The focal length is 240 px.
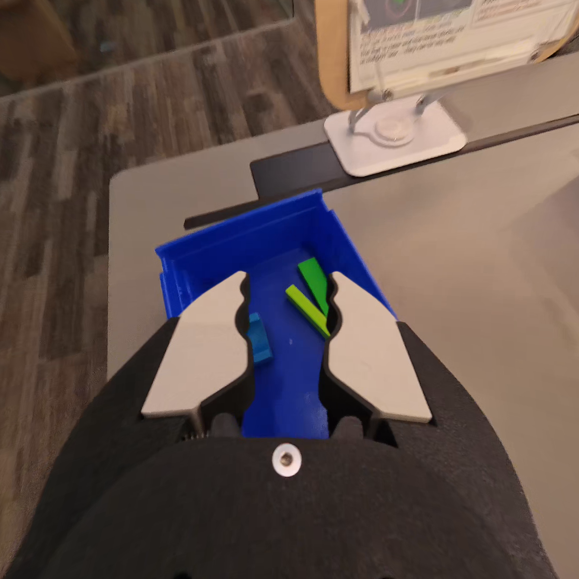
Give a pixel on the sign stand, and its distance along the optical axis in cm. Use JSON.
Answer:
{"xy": [394, 140], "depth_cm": 44.4}

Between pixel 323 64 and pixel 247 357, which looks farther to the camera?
pixel 323 64

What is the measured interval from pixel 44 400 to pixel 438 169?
1.605m

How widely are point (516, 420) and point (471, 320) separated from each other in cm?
12.0

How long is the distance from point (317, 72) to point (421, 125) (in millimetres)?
1769

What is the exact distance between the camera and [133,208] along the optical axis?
0.444 metres

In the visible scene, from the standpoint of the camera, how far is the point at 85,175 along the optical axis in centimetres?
154.2

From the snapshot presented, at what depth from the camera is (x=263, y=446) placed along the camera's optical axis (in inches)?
2.02

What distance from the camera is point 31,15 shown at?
181.9cm

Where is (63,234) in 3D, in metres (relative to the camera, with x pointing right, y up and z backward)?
(-1.280, 0.313, -1.376)

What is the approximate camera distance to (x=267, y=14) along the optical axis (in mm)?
2096

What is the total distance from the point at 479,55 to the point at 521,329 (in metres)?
0.347

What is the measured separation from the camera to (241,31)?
2.026 meters

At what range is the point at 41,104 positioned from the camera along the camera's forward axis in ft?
6.191

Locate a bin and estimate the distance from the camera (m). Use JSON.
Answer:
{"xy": [238, 247], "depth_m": 0.333}

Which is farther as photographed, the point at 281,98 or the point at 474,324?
the point at 281,98

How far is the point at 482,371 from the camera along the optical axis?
0.304m

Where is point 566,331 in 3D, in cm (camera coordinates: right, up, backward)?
(35.6, -5.4, -31.2)
